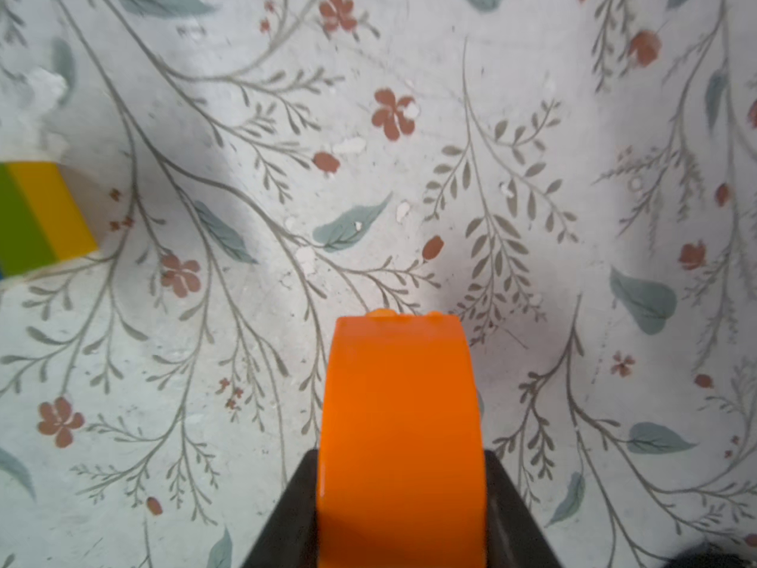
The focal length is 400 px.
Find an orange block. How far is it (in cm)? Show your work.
Pixel: (402, 497)
Opposite edges: (318, 462), (483, 459)
Apparent size = sqrt((483 - 318)^2 + (462 - 459)^2) = 165 px
Actual size ≈ 3.2 cm
Depth = focal length * actual size / apparent size = 400 * 3.2 / 165 = 7.8 cm
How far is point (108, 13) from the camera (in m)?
0.133
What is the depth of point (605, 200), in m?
0.155
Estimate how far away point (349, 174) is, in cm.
14.7
